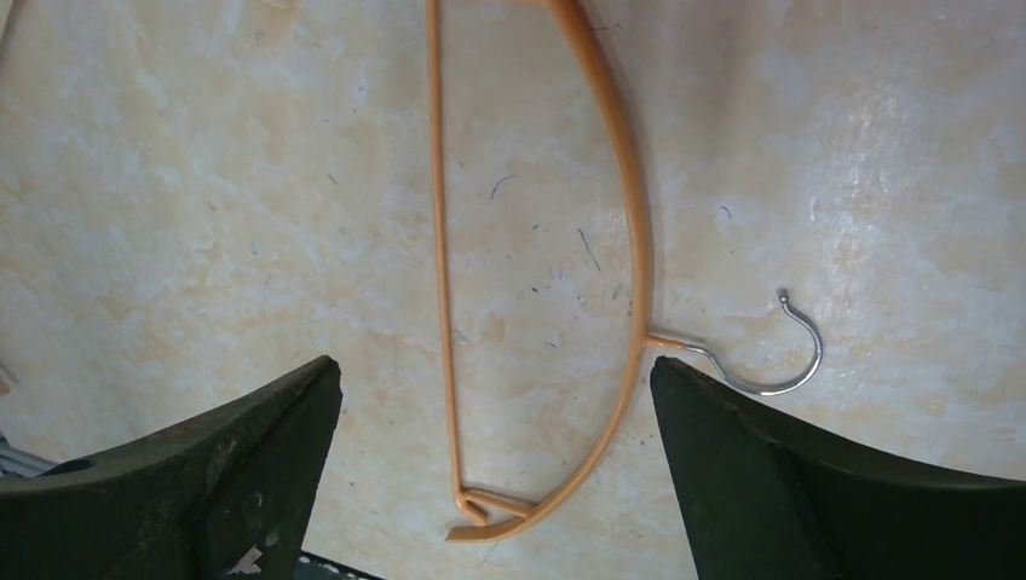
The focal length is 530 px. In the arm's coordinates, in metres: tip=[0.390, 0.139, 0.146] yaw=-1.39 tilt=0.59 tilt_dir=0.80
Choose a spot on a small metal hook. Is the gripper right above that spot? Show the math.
Small metal hook: pixel (789, 386)
Where the gripper would land: (597, 242)
Offset right in the image: about 0.099 m
Offset up in the image: about -0.062 m
Image right, in the arm's axes = (cos(yaw), sin(yaw)) = (cos(-1.39), sin(-1.39)) = (0.180, -0.984)
Image up, in the arm's axes = (-sin(yaw), cos(yaw)) = (0.984, 0.180)
Move = offset right * image right + offset up * image up = 0.099 * (0.180, -0.984) + (-0.062) * (0.984, 0.180) = (-0.043, -0.109) m
Goal = tip + move = (0.390, 0.139) + (-0.043, -0.109) = (0.347, 0.030) m
Distance to move = sqrt((-0.043)^2 + (-0.109)^2) = 0.117 m
Lined up (within 0.02 m)? 0.117 >= 0.02, so no
